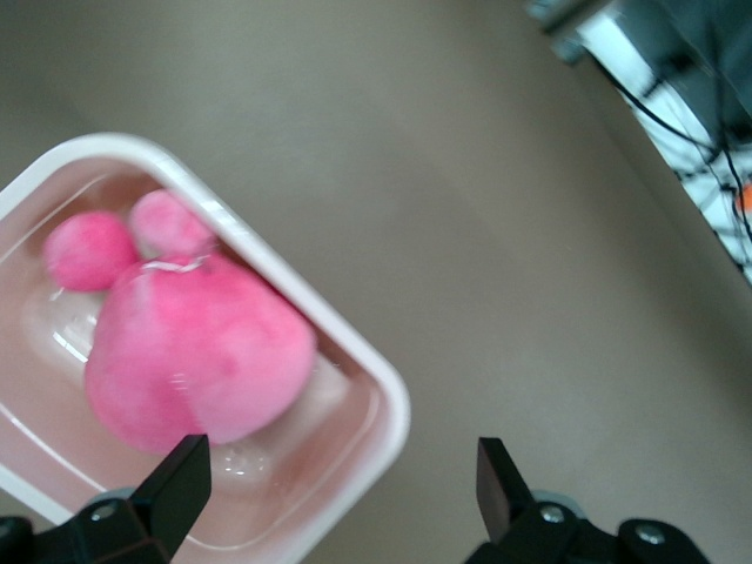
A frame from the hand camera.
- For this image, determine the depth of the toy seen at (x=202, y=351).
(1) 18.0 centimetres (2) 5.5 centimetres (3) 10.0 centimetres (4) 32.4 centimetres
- (4) 32.4 centimetres
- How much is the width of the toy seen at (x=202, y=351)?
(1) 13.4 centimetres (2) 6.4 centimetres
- (1) 13.4 centimetres
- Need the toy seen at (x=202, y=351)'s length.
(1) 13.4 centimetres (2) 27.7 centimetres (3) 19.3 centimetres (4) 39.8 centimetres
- (3) 19.3 centimetres
